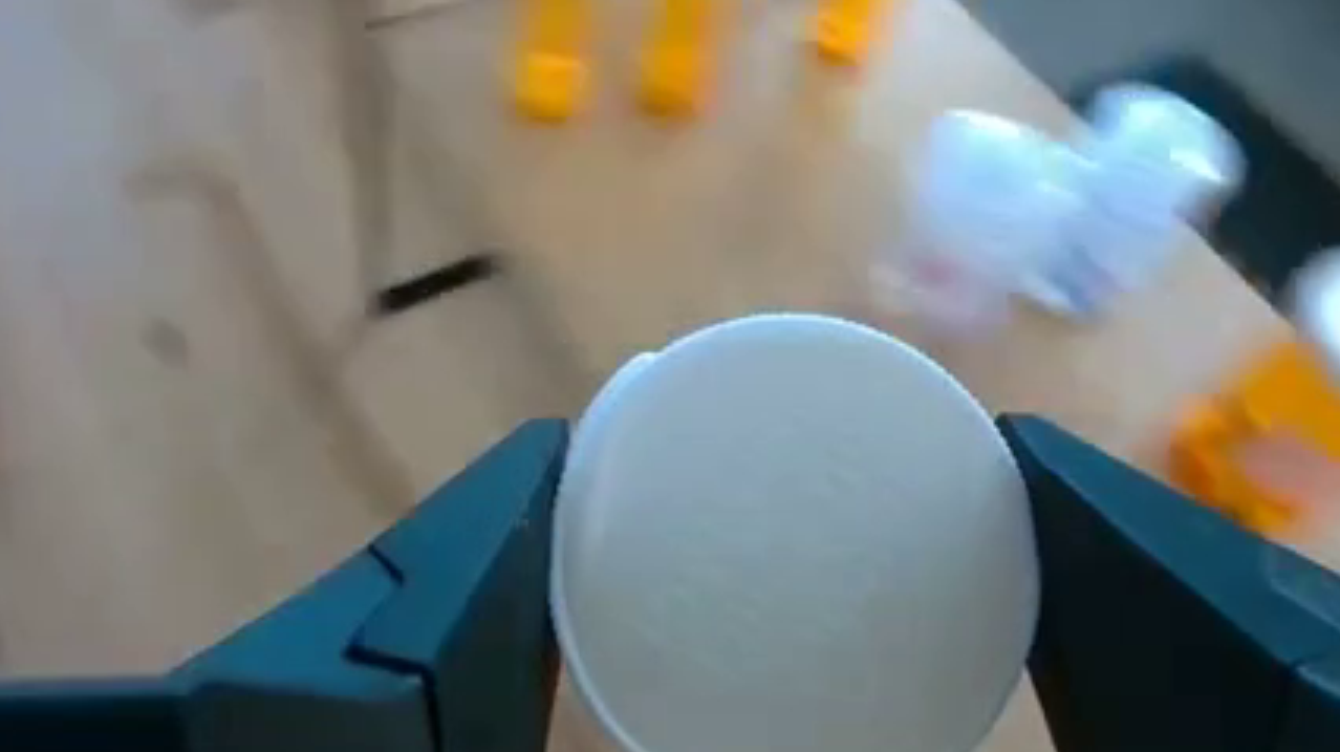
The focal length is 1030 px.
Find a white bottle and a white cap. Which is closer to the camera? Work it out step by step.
White bottle: at (1152, 174), depth ≈ 24.7 cm
White cap: at (797, 558), depth ≈ 8.9 cm
Comparison: 8.9 < 24.7
Answer: white cap
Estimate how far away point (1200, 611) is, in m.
0.070
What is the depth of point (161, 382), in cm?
37.4
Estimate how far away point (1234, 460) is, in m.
0.253
